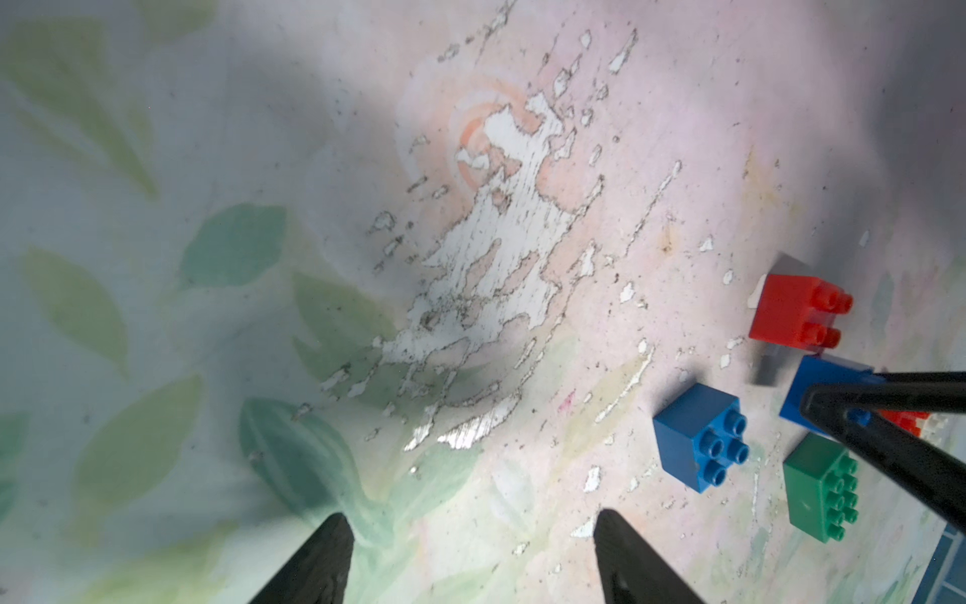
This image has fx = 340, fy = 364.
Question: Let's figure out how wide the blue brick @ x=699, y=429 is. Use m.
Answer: Roughly 0.042 meters.

